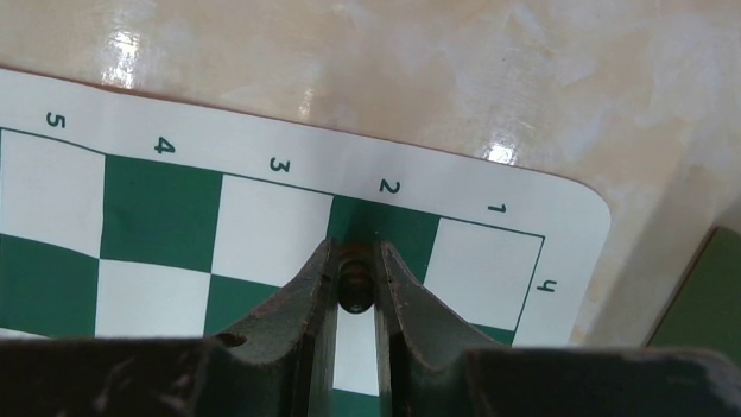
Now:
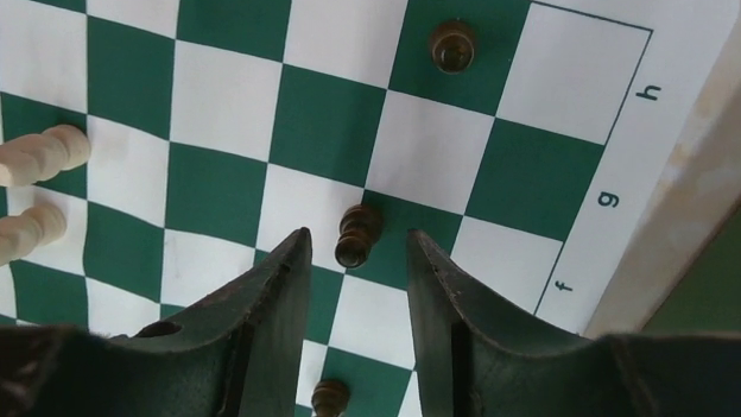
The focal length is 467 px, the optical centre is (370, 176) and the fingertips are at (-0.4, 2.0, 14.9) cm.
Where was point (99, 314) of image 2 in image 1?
out of view
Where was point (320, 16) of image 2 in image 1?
[246, 232]
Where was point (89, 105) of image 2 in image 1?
[0, 318]
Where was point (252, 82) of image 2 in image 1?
[180, 293]
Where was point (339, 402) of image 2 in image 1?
out of view
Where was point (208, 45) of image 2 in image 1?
[134, 262]
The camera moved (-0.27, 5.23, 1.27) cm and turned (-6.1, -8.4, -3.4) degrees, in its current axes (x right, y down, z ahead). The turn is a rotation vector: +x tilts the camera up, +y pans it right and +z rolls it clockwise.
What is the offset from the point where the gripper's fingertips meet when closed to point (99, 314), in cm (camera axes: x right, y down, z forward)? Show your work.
Match in image 1: out of view, so can't triangulate
Depth ≈ 20.9 cm
Right of the camera ≈ -12.3 cm
Down from the camera ≈ 6.3 cm
Offset = (right, down, depth) - fingertips = (-12.3, 6.3, 20.9) - (-0.4, 2.0, 14.9) = (-11.9, 4.3, 6.0) cm
Between the fingers? no
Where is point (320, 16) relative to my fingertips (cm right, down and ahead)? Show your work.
Match in image 1: (246, 232)
Lens distortion: small
Corrected for the turn = (246, 232) rotated by (6.1, 8.4, 3.4) degrees = (316, 176)
Shift in y = 176 - 16 = 160 px
Pixels from centre = 176 - 176 = 0 px
Depth = (focal length × move down - pixels from centre × move ahead) / shift = (467 × 5.23 - 0 × 1.27) / 160 = (2442.41 - 0) / 160 = 2442.41 / 160 = 15.3 cm
Right of the camera = (x - centre x) × depth / focal length = (320 - 370) × 15.3 / 467 = -1.6 cm
Down from the camera = (y - centre y) × depth / focal length = (16 - 176) × 15.3 / 467 = -5.2 cm
Offset = (right, down, depth) - fingertips = (-1.6, -5.2, 15.3) - (-0.4, 2.0, 14.9) = (-1.2, -7.2, 0.4) cm
Between the fingers? no
